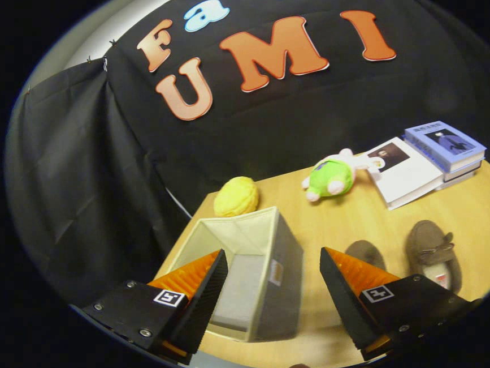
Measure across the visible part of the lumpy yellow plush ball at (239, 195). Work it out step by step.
True size: about 14.5 cm
Endpoints: (213, 202), (257, 191)
Size in pixels = sqrt((257 - 213)^2 + (202 - 191)^2) = 45 px
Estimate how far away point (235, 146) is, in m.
0.803
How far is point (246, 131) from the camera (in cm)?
75.4
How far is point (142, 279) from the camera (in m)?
0.681
